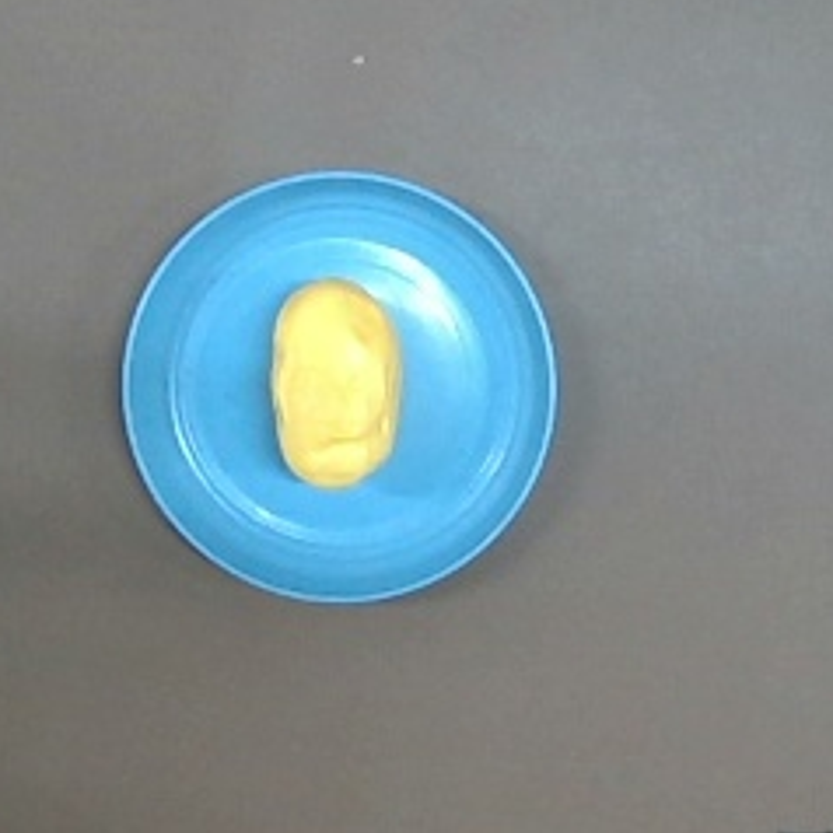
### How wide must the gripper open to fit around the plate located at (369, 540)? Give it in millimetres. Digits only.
197

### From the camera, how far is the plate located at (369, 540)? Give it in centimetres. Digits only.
63.6

